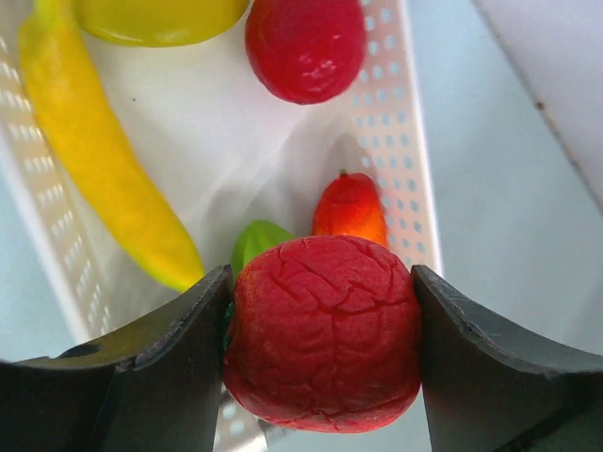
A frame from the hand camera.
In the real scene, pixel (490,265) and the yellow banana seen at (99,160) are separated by 0.37 m, point to point.
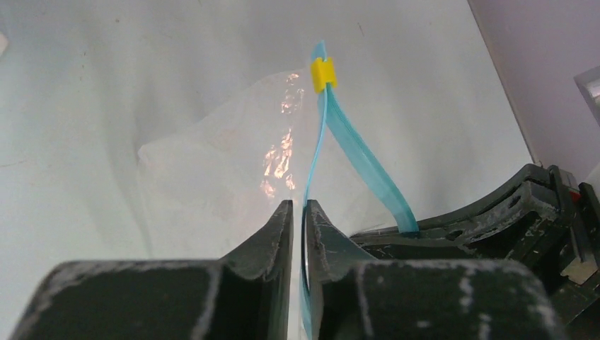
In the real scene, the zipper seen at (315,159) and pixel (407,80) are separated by 0.21 m, point to point.
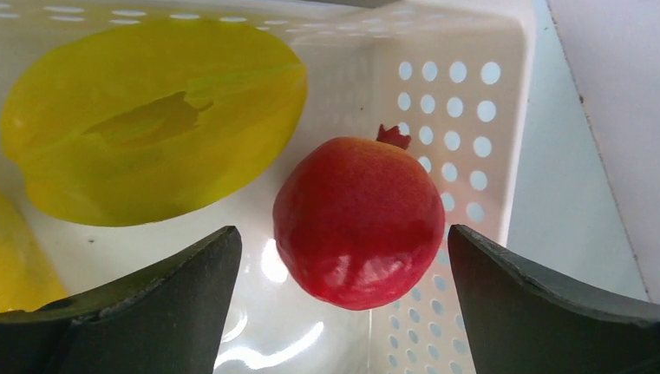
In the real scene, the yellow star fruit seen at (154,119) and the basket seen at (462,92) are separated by 0.12 m, point to point.
